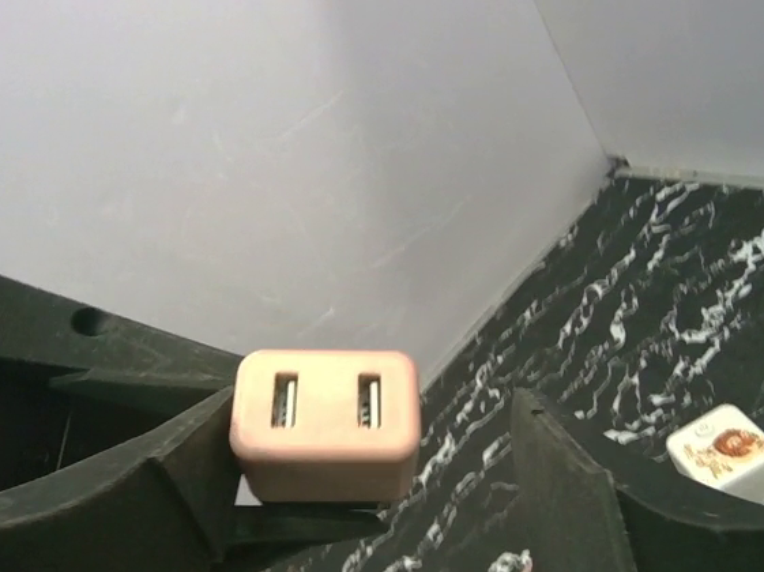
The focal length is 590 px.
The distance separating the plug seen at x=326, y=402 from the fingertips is 2.6 centimetres.
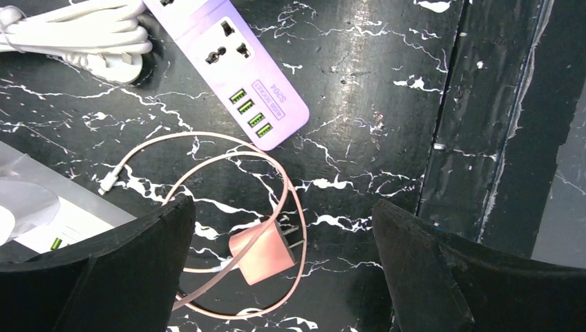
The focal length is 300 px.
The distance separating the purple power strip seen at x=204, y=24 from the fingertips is 14.5 centimetres.
